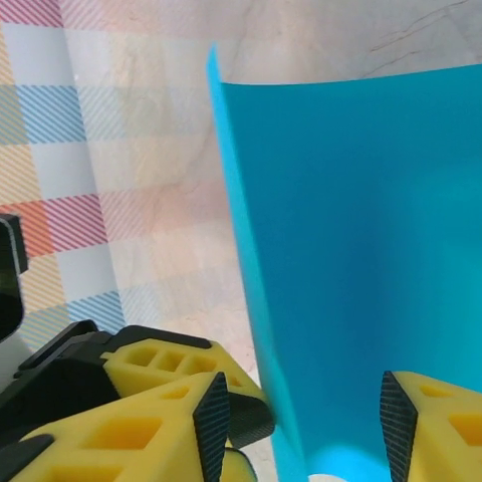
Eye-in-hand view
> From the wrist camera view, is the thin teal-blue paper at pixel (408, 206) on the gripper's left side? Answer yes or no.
No
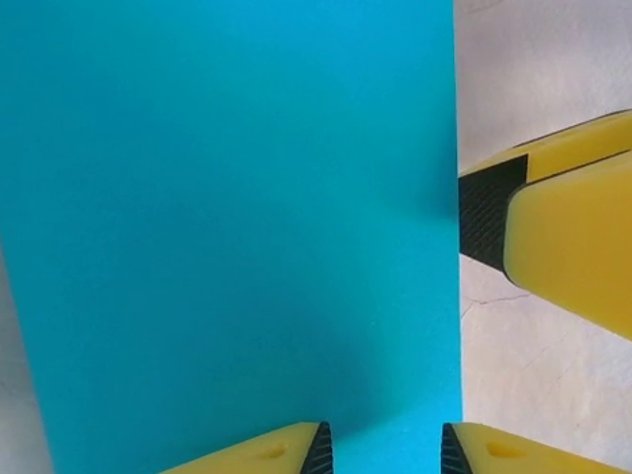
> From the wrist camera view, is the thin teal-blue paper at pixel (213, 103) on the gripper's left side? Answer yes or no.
Yes
